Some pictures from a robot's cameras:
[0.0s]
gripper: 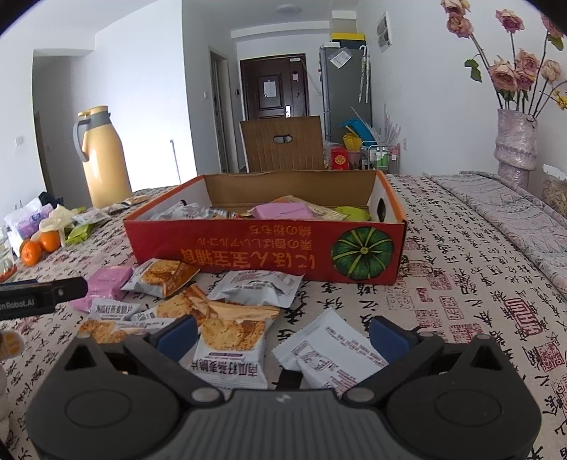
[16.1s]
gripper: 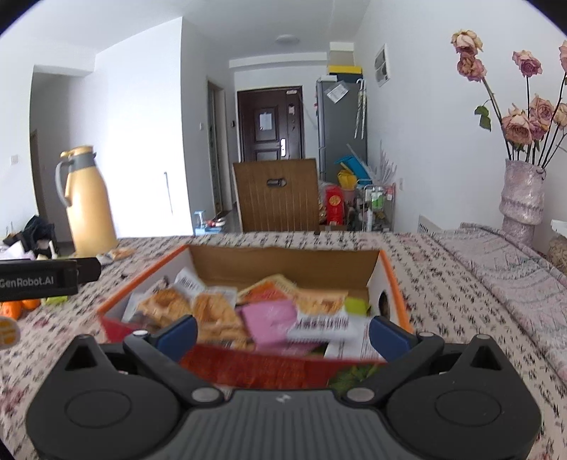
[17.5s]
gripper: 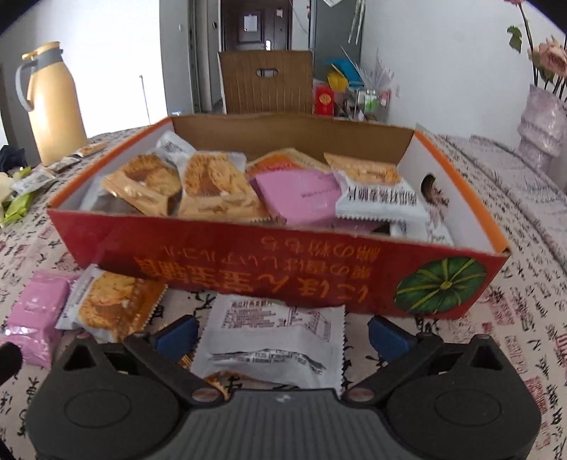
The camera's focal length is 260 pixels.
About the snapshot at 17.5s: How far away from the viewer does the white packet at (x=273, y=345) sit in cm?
Approximately 13 centimetres
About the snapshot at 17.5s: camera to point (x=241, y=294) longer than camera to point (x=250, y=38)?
No
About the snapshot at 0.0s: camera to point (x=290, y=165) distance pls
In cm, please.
Approximately 119 centimetres
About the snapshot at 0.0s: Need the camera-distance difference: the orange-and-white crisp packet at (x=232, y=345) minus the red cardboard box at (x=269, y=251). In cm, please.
Approximately -7 centimetres
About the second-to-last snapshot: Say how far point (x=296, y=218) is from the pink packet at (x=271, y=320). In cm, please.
Approximately 97 centimetres
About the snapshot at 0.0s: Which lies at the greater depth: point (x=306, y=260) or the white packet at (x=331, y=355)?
Point (x=306, y=260)
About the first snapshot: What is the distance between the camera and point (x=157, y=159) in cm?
Approximately 259 centimetres
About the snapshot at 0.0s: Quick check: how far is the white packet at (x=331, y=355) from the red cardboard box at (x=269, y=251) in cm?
Approximately 13 centimetres
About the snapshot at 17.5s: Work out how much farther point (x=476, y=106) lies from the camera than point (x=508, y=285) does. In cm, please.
Approximately 51 centimetres
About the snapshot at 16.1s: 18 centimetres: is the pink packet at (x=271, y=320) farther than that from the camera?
Yes
